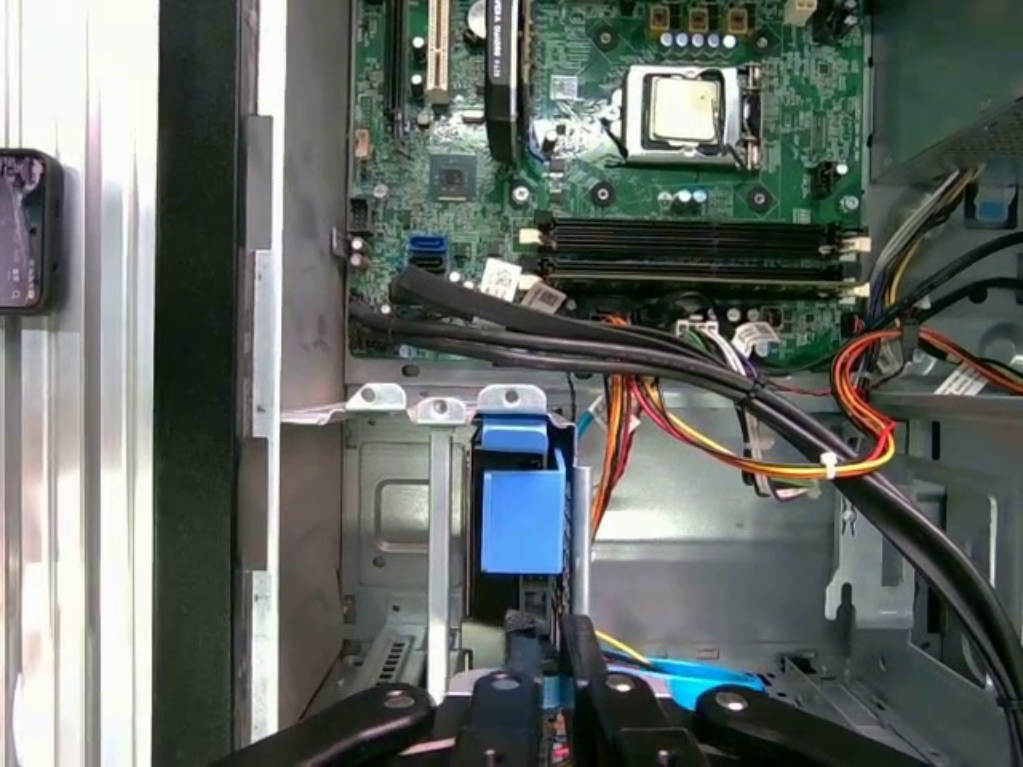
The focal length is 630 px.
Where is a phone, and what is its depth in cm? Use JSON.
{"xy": [29, 174], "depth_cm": 29.9}
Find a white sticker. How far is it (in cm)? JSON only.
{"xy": [964, 374], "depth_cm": 26.1}
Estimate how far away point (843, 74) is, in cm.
30.0
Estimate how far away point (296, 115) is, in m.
0.23
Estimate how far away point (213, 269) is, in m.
0.14
